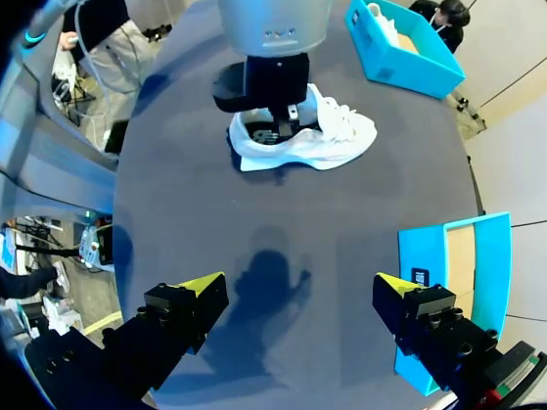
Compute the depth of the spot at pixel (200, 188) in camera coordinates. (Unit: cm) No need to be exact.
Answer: The camera is 39 cm from the spot at pixel (200, 188).
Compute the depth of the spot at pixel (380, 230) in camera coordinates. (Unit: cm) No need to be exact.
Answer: The camera is 38 cm from the spot at pixel (380, 230).
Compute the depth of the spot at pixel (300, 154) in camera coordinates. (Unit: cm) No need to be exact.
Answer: The camera is 35 cm from the spot at pixel (300, 154).
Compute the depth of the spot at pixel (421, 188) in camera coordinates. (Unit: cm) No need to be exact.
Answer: The camera is 40 cm from the spot at pixel (421, 188).
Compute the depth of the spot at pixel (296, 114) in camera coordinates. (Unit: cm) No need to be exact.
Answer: The camera is 23 cm from the spot at pixel (296, 114).
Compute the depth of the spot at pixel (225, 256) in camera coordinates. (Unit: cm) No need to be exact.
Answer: The camera is 37 cm from the spot at pixel (225, 256).
